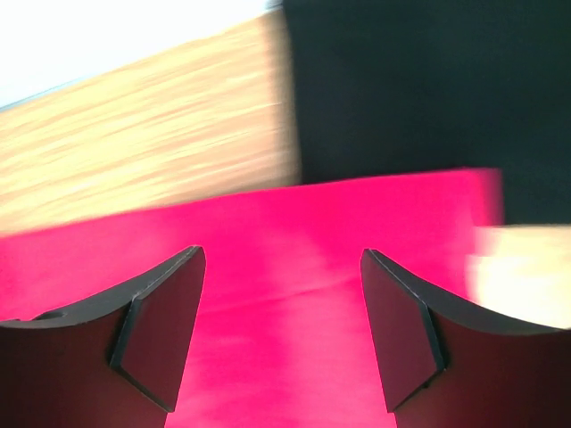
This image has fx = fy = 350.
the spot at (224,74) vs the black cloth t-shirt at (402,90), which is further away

The spot at (224,74)

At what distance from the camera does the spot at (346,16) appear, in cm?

Roughly 27.6 centimeters

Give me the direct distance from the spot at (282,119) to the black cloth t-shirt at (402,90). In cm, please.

Roughly 11.0 centimeters

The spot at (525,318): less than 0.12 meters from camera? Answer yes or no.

No

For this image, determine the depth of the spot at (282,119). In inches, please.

Roughly 12.7 inches

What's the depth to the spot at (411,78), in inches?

Roughly 10.2 inches

